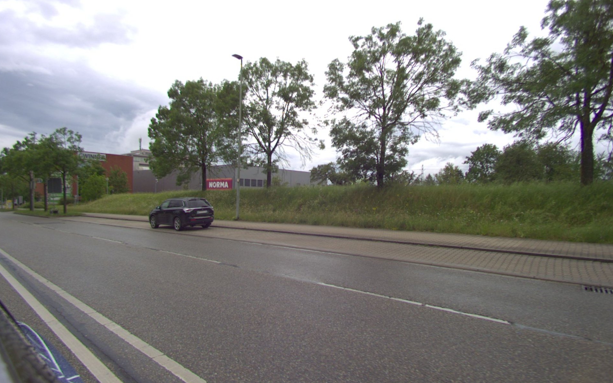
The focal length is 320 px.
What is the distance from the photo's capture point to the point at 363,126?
1846 cm

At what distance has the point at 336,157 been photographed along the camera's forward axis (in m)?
20.5

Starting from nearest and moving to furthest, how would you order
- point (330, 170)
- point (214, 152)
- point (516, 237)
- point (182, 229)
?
point (516, 237) → point (182, 229) → point (214, 152) → point (330, 170)

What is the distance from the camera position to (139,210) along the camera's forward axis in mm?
31279

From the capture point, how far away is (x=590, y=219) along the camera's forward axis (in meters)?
12.2

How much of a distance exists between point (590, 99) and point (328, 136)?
12.5 metres

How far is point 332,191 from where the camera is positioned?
2177cm

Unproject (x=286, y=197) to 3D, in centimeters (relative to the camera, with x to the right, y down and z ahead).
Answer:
(-148, 42, 2388)

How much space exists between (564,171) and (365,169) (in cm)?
7451

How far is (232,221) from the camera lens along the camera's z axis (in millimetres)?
20478

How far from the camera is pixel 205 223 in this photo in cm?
1704

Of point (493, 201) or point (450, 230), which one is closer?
point (450, 230)

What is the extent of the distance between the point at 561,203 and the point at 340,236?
9195 millimetres

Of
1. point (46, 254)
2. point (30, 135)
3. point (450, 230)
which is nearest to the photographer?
point (46, 254)

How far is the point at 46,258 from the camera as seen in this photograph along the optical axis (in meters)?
8.05

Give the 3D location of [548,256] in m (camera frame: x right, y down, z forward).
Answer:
(6.18, 1.62, 8.29)

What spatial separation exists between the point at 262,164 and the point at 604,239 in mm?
21756

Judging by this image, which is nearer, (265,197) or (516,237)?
(516,237)

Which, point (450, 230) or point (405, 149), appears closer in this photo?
point (450, 230)

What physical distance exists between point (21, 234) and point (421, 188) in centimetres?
2037

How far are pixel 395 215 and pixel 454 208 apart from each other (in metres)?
2.77

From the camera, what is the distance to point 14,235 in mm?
14087

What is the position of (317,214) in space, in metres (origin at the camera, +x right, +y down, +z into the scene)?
(0.60, 1.21, 17.07)
